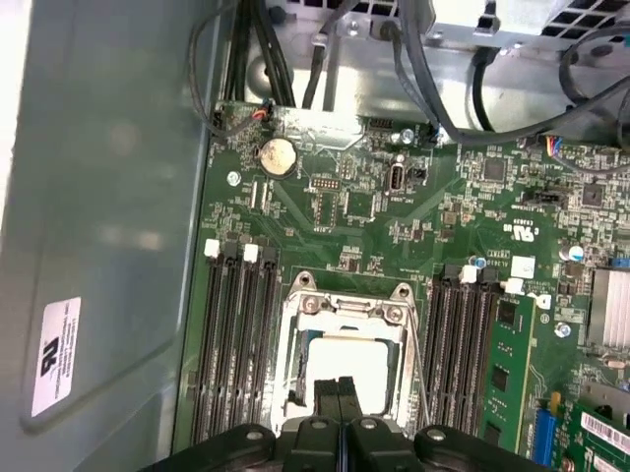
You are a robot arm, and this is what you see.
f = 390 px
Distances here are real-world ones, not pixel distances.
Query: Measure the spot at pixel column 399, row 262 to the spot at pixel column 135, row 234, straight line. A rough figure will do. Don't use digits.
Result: fourteen centimetres
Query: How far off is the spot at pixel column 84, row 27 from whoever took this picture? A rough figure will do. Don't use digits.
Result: ten centimetres
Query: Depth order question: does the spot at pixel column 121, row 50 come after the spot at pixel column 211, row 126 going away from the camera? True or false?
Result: false
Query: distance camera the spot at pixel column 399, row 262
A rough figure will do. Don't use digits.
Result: twenty-two centimetres
